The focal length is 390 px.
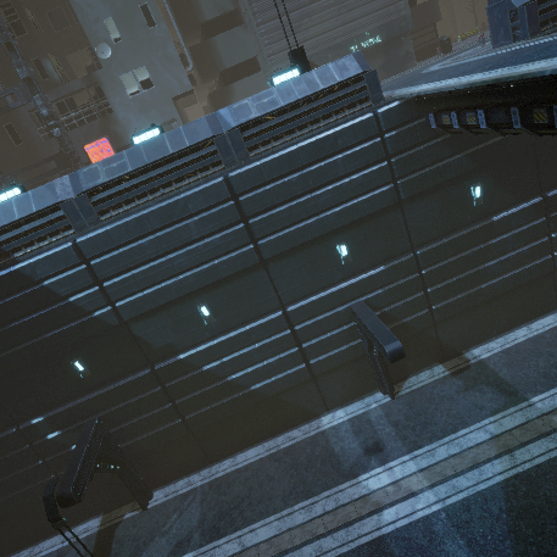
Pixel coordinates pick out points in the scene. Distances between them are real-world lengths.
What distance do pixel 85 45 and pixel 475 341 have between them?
99.3ft

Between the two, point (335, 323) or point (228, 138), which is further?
point (335, 323)

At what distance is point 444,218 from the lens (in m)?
16.3

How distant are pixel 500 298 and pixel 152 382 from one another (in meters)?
15.9

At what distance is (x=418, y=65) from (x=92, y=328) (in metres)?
24.3

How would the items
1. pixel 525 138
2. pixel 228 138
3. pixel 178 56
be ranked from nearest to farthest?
pixel 228 138 → pixel 525 138 → pixel 178 56

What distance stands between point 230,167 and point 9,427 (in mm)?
14173

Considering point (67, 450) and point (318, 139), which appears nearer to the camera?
point (318, 139)

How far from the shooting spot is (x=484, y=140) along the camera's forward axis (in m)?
15.2

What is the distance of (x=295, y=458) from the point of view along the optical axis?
1733cm

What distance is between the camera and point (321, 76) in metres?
14.0

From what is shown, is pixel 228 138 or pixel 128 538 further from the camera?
pixel 128 538

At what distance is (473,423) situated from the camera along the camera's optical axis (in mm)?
15698

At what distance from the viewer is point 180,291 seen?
15.2 m

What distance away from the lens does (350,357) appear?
58.3ft

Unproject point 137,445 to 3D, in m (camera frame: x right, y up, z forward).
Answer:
(-6.21, -7.23, 17.43)

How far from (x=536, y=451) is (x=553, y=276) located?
27.8ft

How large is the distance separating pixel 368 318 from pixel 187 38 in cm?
2351

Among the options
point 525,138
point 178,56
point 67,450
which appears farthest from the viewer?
point 178,56

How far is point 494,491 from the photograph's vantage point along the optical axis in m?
13.4

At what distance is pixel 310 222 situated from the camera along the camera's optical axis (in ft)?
49.6

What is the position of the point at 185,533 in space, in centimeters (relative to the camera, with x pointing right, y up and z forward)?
(-373, -1009, 1620)

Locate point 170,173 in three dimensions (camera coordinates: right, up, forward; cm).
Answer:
(-404, 392, 1412)
